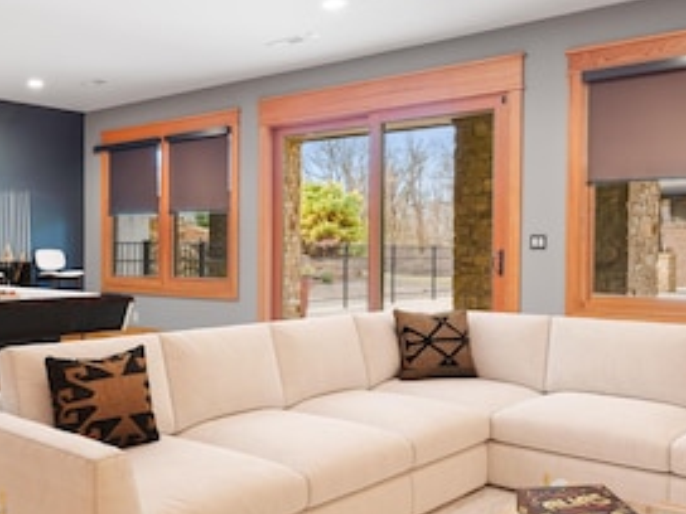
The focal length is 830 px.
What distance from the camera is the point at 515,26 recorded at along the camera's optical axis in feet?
22.8

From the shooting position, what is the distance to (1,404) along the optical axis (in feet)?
8.91

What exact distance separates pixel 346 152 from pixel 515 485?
4.77 m

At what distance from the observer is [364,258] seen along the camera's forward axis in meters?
7.87

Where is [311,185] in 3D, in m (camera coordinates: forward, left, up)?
(8.57, 0.35, 0.70)

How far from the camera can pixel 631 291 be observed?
21.5 feet

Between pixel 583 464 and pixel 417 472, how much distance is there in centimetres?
79

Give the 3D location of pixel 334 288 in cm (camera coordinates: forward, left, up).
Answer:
(891, 12, -34)

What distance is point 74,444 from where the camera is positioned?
217 centimetres

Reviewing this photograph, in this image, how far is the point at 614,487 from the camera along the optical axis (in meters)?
3.77

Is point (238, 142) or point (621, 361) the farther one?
point (238, 142)

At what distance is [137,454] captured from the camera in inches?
108

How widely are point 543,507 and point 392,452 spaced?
1.15 m

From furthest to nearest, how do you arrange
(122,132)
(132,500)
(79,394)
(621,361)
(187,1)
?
(122,132), (187,1), (621,361), (79,394), (132,500)

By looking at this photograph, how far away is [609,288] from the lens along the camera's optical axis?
6600mm

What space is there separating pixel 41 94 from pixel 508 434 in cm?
701

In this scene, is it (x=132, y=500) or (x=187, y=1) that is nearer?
(x=132, y=500)

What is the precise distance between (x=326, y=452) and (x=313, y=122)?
544cm

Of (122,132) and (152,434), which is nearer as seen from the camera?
(152,434)

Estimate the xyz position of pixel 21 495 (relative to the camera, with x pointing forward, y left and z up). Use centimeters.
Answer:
(220, 91, -68)

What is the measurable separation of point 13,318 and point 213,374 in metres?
1.82

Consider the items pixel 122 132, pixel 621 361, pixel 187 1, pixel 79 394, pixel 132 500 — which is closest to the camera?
pixel 132 500

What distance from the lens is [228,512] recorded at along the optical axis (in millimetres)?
2459
